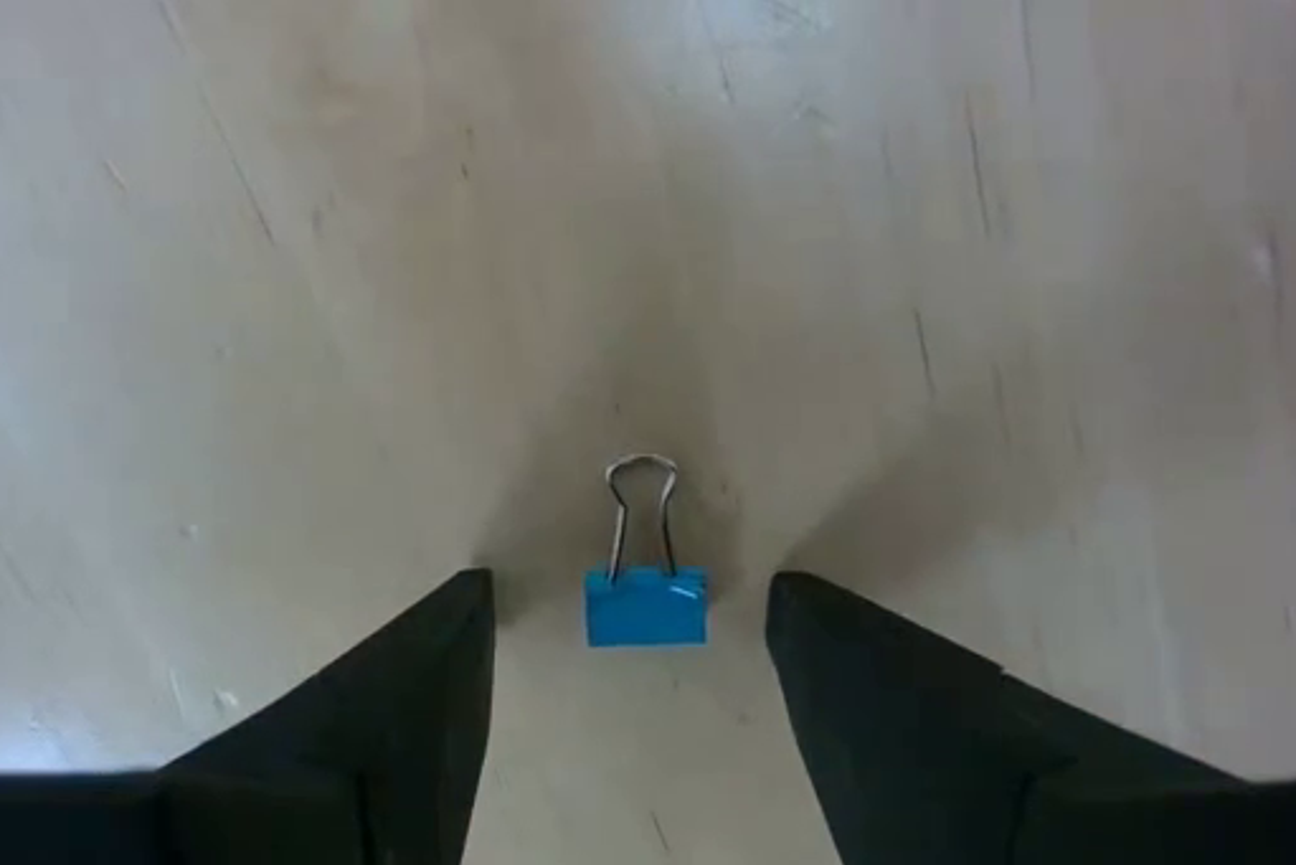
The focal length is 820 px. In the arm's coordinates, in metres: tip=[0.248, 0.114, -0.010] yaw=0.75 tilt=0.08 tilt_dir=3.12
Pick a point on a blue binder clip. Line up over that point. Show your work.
Blue binder clip: pixel (648, 602)
Where the gripper would land: (638, 606)
Gap right in the picture: about 0.001 m
Gap up in the picture: about 0.003 m
Picture right, in the arm's axes = (cos(yaw), sin(yaw)) = (cos(0.75), sin(0.75)) = (0.732, 0.682)
Picture up, in the arm's axes = (-sin(yaw), cos(yaw)) = (-0.682, 0.732)
Move = gap right * picture right + gap up * picture up = 0.001 * (0.732, 0.682) + 0.003 * (-0.682, 0.732) = (-0.001, 0.003) m
Target = tip + move = (0.248, 0.114) + (-0.001, 0.003) = (0.247, 0.117) m
Distance to move = sqrt((-0.001)^2 + 0.003^2) = 0.003 m
Lined up to begin with (within 0.02 m)? 0.003 < 0.02, so yes
